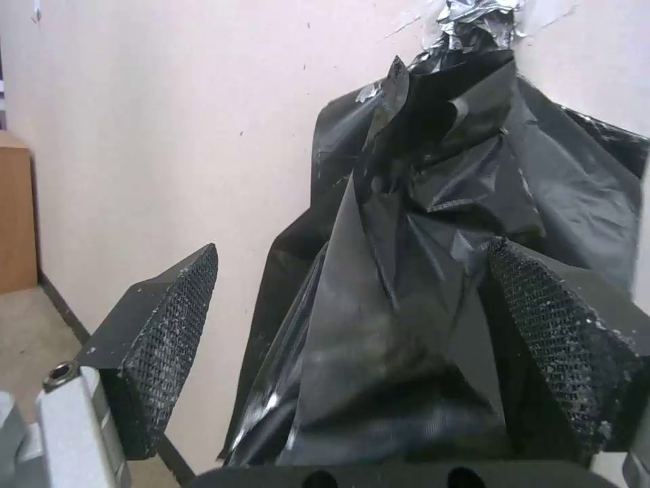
Q1. Camera-to-pixel [334, 90] range? Round it.
A1. About 0.44 m.

